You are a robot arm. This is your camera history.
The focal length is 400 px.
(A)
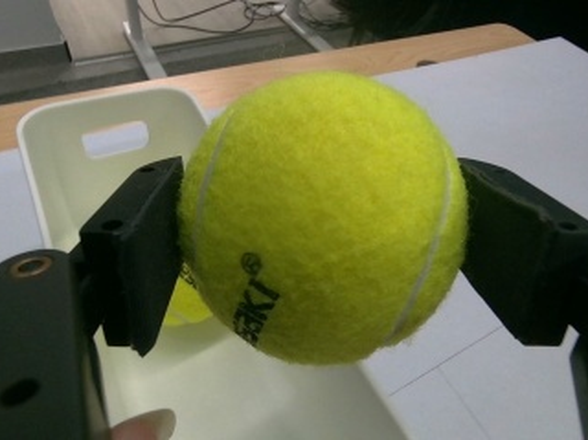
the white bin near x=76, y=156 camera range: 25.7 cm
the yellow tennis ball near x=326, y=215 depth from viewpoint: 6.1 cm
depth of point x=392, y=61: 55.9 cm
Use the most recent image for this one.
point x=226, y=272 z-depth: 6.8 cm
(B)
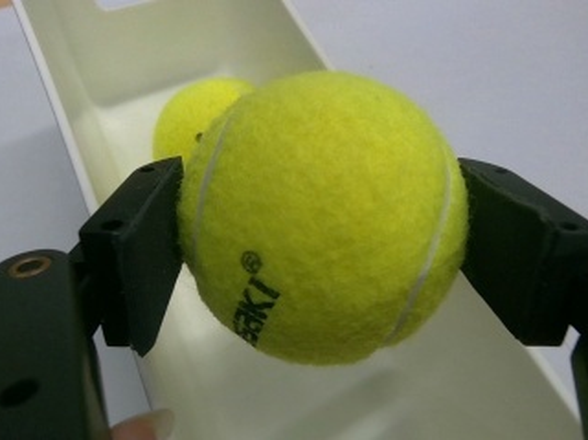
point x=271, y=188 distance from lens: 6.2 cm
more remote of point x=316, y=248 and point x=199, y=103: Point x=199, y=103
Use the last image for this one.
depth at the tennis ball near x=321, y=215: 6.1 cm
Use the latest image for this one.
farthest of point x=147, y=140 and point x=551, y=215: Point x=147, y=140
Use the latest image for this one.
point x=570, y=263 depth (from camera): 7.4 cm
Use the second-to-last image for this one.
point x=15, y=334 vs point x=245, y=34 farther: Point x=245, y=34
